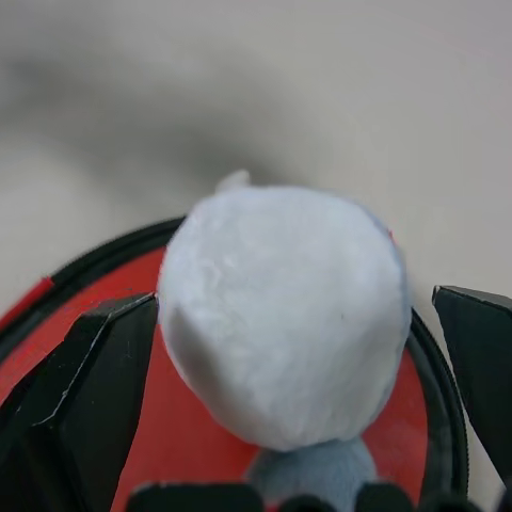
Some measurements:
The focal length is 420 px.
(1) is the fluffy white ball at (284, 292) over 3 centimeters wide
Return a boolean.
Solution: True
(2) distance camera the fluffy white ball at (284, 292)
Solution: Estimated at 3.8 inches.
